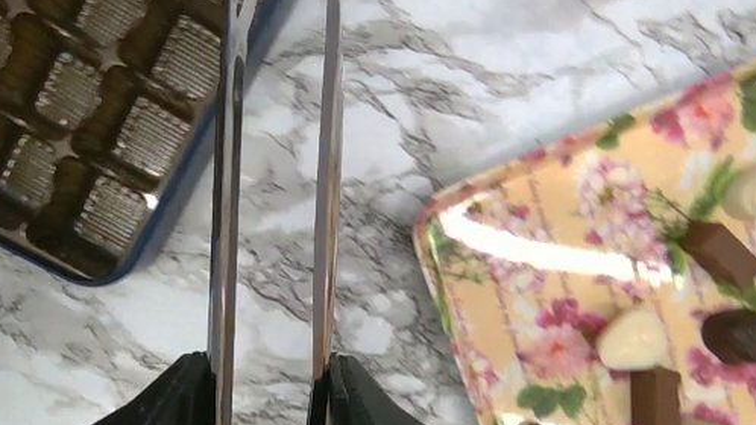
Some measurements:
* **the chocolate seen at (x=711, y=243)–the dark blue gridded box seen at (x=15, y=72) distance (m):** 0.338
* **gripper opening for the chocolate seen at (x=711, y=243) (m):** 0.021
* **the chocolate seen at (x=711, y=243) estimated length (m):** 0.040
